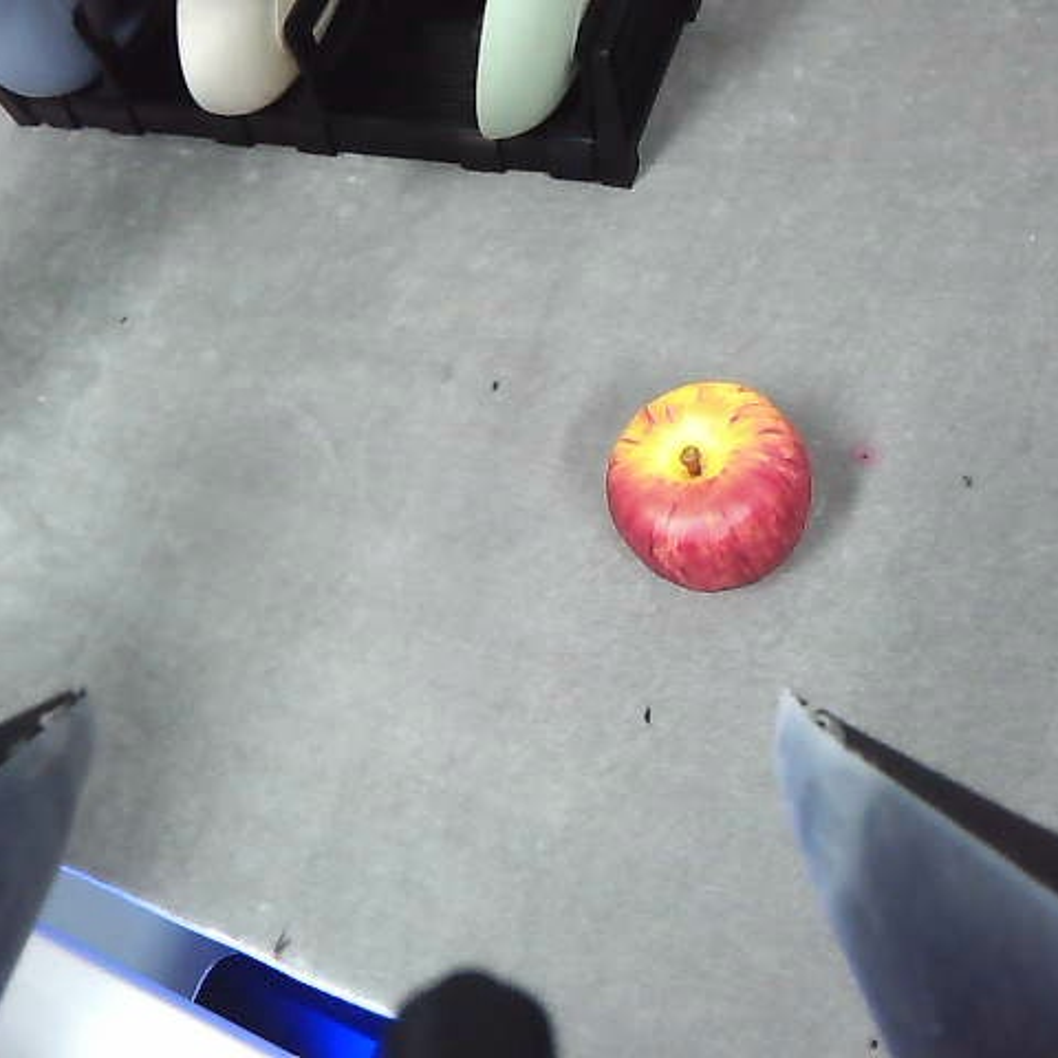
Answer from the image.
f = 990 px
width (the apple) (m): 0.073
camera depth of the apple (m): 0.336
